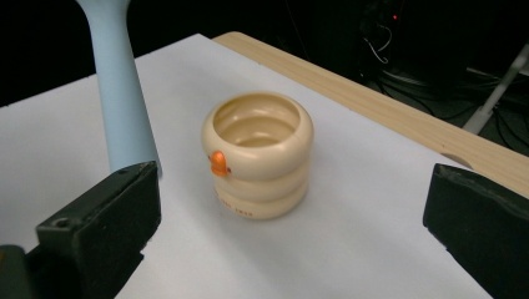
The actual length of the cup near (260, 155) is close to 4.9 in.
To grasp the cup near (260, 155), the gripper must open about 3.4 in.
